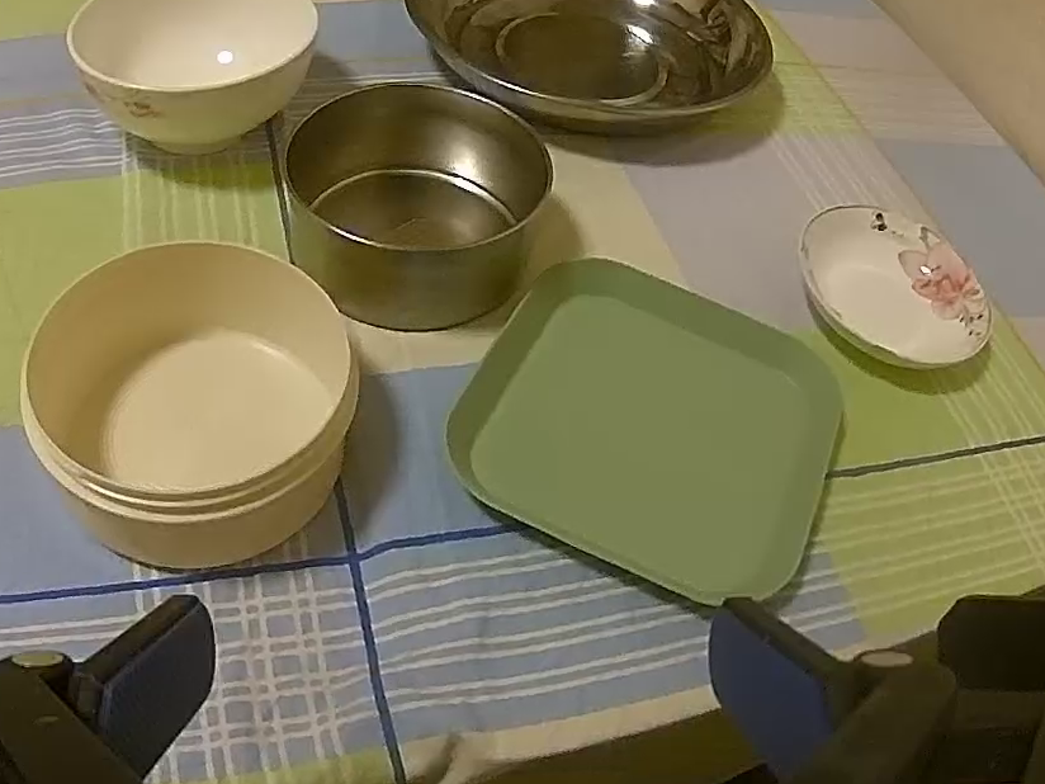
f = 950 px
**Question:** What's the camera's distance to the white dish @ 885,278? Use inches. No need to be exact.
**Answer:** 17 inches

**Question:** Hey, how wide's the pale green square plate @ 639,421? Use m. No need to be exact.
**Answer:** 0.14 meters

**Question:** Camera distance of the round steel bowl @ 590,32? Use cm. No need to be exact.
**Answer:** 55 centimeters

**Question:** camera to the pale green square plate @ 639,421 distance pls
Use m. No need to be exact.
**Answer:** 0.37 meters

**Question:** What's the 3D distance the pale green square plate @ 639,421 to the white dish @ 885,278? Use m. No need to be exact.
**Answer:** 0.17 meters

